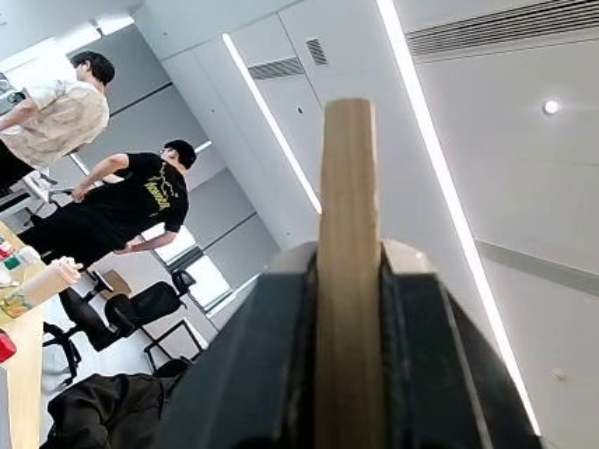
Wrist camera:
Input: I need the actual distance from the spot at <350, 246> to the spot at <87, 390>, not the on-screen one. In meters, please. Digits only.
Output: 1.37
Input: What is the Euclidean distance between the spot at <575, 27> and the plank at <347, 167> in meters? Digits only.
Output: 1.97
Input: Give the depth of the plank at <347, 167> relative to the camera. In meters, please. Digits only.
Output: 0.09
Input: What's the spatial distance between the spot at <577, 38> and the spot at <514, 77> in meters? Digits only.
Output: 0.33
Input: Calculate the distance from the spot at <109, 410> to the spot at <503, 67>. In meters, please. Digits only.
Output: 2.05
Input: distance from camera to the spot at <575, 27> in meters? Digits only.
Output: 1.56
